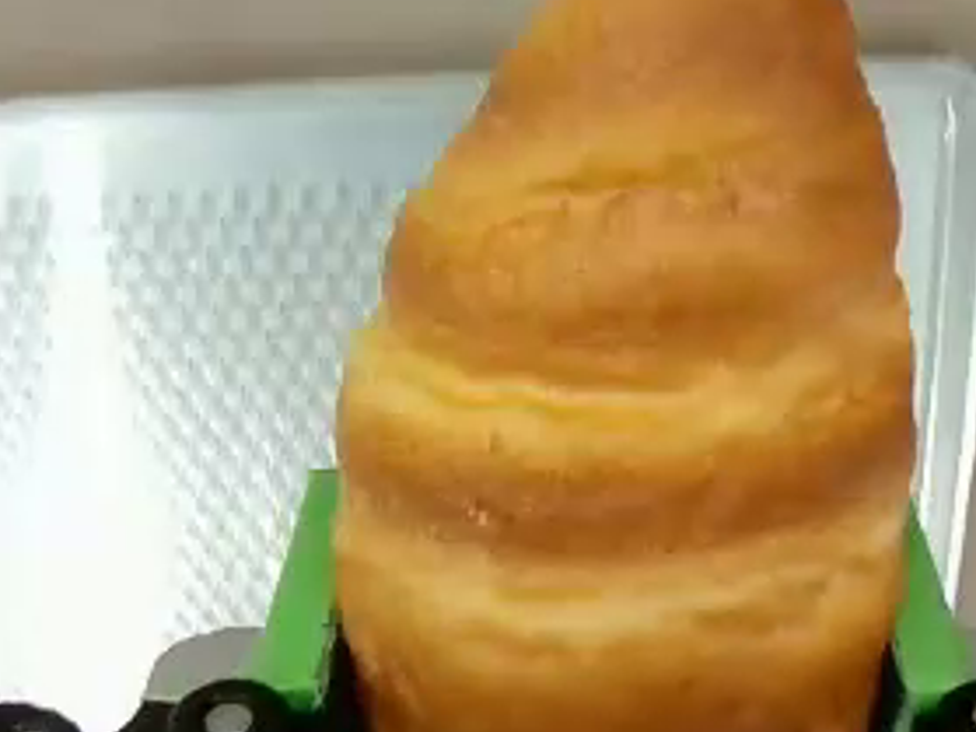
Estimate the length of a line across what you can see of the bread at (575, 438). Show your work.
Actual span ~ 5.2 cm
Endpoints: (340, 432), (910, 447)
Span in the image = sqrt((910 - 340)**2 + (447 - 432)**2) = 570 px
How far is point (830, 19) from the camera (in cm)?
11.3
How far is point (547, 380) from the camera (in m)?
0.105
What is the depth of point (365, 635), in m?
0.110
